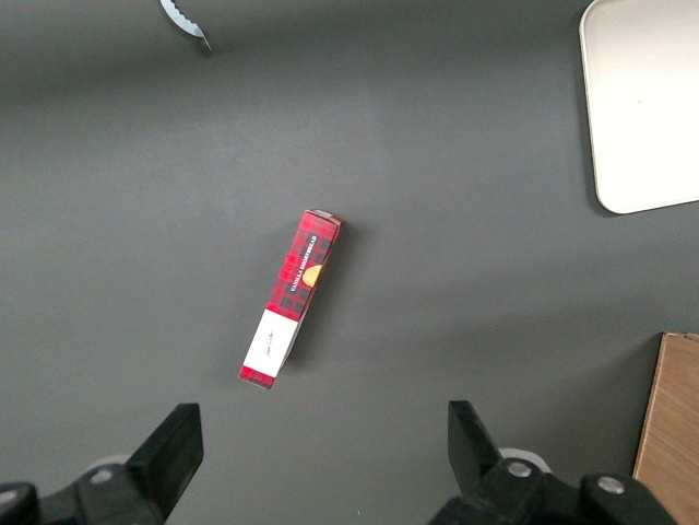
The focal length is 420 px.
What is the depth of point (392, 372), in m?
0.58
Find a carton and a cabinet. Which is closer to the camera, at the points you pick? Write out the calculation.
Carton: at (289, 298), depth ≈ 47.7 cm
Cabinet: at (668, 428), depth ≈ 53.4 cm
Depths: 47.7 < 53.4
Answer: carton
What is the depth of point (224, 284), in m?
0.56
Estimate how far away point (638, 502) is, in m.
0.09
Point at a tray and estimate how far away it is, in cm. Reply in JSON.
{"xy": [644, 103], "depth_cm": 51.6}
